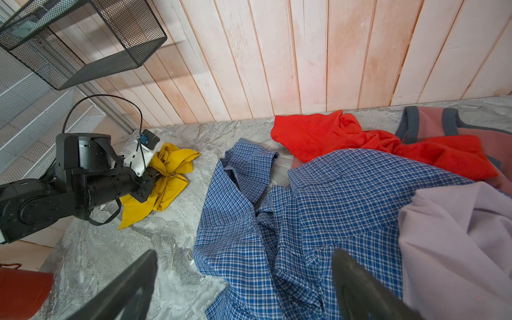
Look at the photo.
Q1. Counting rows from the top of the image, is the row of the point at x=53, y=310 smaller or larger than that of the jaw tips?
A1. larger

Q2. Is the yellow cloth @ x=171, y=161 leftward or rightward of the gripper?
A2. left

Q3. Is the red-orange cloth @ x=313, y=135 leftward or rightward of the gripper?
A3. right

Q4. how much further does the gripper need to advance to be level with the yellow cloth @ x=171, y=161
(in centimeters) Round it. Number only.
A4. 37

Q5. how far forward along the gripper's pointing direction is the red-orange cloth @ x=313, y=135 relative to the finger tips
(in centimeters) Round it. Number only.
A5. 32

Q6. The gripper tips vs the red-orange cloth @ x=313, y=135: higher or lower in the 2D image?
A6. lower

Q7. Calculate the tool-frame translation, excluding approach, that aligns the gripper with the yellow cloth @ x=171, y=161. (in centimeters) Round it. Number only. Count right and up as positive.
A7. (-20, -15)

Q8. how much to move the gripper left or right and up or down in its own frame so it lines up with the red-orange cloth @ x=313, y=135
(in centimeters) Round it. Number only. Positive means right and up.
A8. (16, -5)

